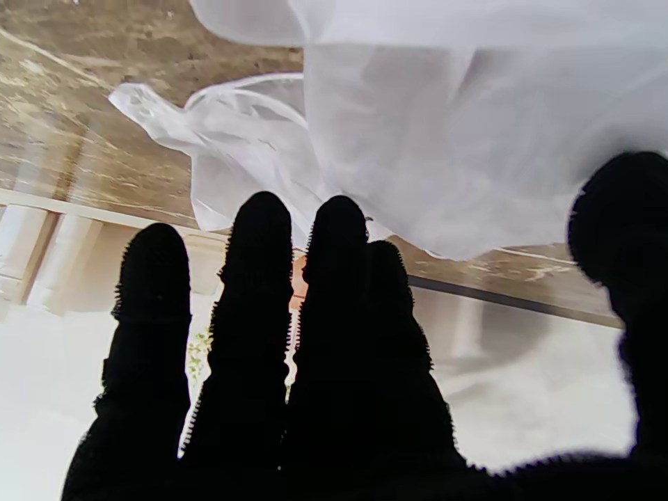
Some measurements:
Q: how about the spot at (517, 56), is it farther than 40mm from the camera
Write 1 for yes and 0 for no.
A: 1
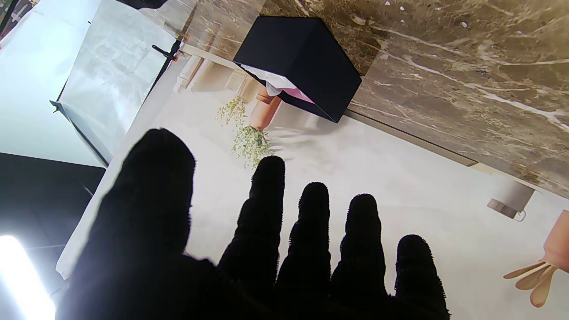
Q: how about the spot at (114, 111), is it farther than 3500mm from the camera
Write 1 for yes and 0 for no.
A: 0
